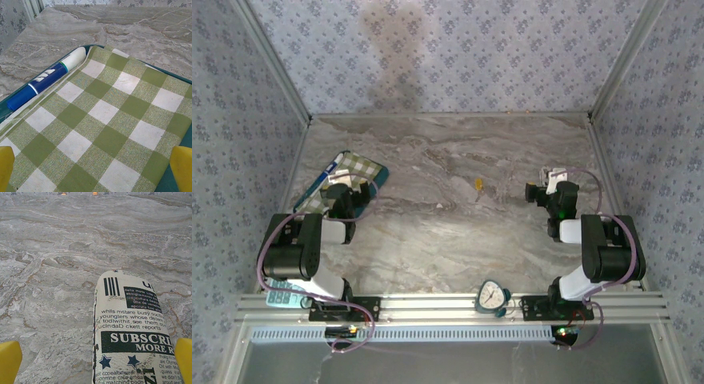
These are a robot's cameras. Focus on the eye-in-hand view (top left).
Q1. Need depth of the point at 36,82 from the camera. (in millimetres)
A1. 193 mm

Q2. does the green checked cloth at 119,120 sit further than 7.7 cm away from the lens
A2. yes

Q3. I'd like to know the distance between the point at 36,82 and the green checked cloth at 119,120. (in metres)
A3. 0.111 m

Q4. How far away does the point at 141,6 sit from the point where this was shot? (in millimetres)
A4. 374 mm

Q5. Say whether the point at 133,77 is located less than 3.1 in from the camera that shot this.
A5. no

